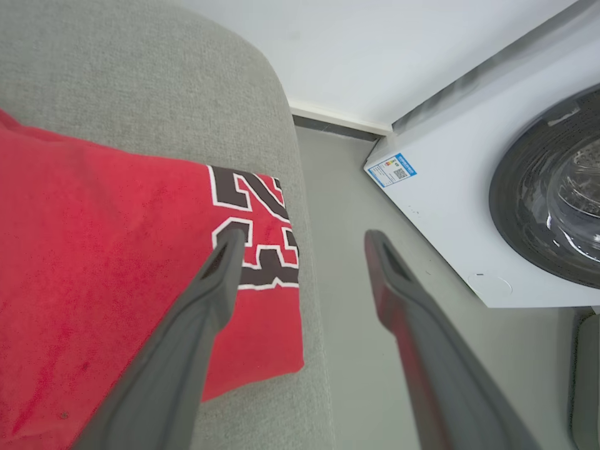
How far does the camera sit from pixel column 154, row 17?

The depth is 244 millimetres.

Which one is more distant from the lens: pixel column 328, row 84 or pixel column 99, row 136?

pixel column 328, row 84

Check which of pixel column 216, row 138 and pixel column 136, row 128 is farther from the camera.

Pixel column 216, row 138.

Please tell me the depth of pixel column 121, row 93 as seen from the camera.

207 millimetres from the camera.

